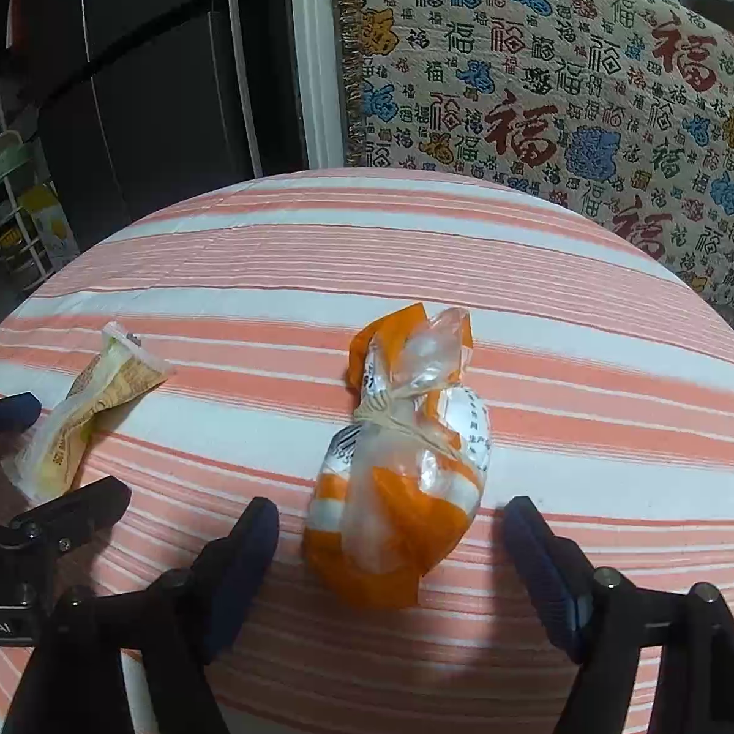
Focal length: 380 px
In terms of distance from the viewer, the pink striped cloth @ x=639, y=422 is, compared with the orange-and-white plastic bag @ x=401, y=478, farther.
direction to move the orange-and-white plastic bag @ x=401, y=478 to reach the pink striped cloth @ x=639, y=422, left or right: right
